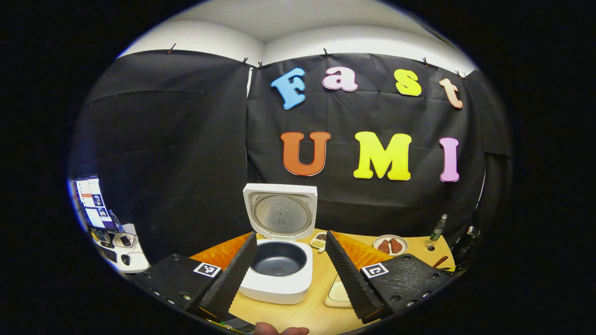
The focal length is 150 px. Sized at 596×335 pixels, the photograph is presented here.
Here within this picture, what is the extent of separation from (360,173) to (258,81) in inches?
40.53

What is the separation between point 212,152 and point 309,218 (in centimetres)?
72.6

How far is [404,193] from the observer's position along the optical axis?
0.688 metres

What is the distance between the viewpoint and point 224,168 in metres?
0.870

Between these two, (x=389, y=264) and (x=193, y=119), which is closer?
(x=389, y=264)

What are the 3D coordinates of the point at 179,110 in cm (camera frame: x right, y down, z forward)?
(-68.7, -39.3, 59.1)

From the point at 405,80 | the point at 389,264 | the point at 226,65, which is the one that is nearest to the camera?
the point at 389,264

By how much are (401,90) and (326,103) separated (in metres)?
0.493

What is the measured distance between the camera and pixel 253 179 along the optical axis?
103.6cm

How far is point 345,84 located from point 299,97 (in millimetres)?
313

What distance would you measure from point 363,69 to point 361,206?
0.971 m

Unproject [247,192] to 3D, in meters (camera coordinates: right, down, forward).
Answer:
(-0.155, 0.079, 0.431)

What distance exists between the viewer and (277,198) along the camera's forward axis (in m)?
0.439

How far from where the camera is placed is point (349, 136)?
79.6 cm

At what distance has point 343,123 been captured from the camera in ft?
2.617

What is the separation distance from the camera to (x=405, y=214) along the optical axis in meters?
0.685

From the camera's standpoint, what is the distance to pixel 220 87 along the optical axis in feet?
2.484

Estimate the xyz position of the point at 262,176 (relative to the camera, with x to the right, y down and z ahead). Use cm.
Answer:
(-24.0, 5.1, 99.4)

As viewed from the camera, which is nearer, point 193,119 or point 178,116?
point 178,116

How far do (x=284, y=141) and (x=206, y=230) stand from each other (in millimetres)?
854

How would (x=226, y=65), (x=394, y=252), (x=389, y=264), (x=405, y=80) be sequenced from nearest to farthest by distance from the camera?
(x=389, y=264), (x=394, y=252), (x=405, y=80), (x=226, y=65)

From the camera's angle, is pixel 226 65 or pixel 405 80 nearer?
pixel 405 80

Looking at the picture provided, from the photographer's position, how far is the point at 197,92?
646 mm
